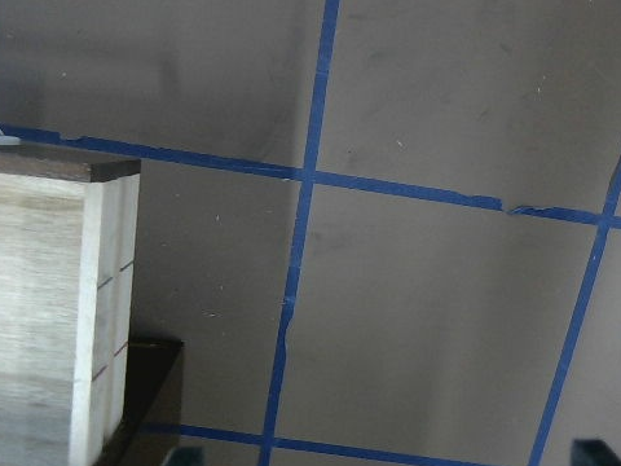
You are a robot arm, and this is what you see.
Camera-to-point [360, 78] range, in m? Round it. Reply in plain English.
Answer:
About 0.45 m.
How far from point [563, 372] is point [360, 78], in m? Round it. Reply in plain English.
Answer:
My estimate is 0.30 m.
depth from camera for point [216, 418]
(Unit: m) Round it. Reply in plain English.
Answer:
Its depth is about 0.53 m.
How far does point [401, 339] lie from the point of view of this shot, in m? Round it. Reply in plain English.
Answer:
About 0.50 m from the camera.
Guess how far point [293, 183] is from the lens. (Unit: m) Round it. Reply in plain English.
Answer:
Around 0.47 m.
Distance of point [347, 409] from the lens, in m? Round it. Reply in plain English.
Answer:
Looks like 0.52 m.
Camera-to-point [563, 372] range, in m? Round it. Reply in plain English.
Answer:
About 0.50 m.
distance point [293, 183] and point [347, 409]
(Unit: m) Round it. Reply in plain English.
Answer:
Roughly 0.20 m in a straight line.
